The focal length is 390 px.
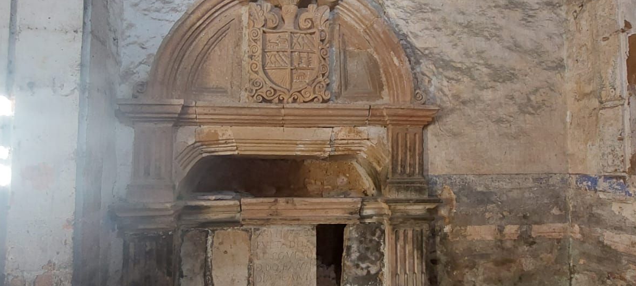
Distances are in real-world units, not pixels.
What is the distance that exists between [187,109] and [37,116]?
3.19 feet

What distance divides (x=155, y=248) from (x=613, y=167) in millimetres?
3771

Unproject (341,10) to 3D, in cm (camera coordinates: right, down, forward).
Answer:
(21, -116, 338)

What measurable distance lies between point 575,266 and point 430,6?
273 centimetres

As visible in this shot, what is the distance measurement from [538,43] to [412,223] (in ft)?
6.90

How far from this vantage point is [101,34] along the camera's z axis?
275 centimetres

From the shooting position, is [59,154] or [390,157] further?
[390,157]

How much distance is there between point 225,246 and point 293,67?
158 centimetres

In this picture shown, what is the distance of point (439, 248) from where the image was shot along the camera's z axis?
3.36m

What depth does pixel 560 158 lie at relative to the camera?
143 inches

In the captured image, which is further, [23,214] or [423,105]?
[423,105]

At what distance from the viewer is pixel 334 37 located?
3388mm

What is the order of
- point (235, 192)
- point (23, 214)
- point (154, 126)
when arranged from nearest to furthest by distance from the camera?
point (23, 214), point (154, 126), point (235, 192)

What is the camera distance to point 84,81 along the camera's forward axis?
8.10ft

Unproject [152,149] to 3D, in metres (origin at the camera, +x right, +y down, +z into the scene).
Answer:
(-1.29, 0.05, 3.01)

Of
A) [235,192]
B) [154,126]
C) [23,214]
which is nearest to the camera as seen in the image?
[23,214]

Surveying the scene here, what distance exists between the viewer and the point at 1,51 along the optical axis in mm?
2351

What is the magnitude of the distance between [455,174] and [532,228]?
0.91 m

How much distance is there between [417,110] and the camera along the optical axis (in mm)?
3254

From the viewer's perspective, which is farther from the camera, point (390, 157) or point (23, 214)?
point (390, 157)

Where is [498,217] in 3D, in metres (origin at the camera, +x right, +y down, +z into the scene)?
(1.62, 0.67, 3.45)

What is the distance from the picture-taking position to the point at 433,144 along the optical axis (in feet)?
11.1

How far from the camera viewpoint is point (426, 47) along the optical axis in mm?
3462
